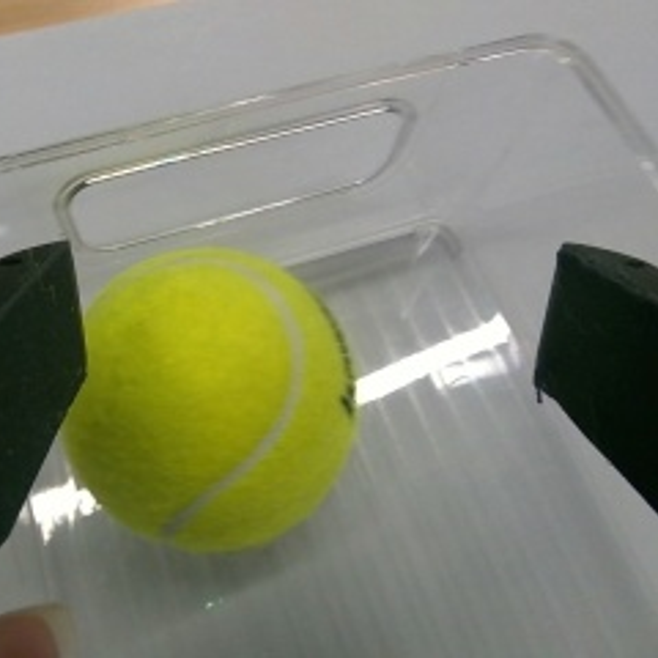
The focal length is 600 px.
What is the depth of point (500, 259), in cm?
18.8
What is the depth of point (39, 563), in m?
0.141
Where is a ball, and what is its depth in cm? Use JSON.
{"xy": [206, 398], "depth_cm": 10.9}
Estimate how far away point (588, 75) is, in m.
0.228
